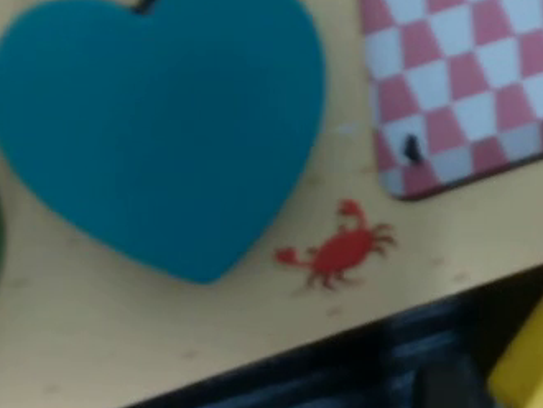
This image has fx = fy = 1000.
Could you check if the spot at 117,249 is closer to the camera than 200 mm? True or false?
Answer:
true
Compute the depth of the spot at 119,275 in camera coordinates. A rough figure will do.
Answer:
It's 113 mm away.
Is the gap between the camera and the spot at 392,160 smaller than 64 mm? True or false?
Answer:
false
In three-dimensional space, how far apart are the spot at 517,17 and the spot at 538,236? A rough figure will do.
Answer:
Estimated: 26 mm.
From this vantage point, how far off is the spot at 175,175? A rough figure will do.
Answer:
Its depth is about 107 mm.
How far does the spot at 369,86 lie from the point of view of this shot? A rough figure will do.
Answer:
117 mm or so.
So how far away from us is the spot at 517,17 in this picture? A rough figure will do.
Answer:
Roughly 117 mm from the viewpoint.
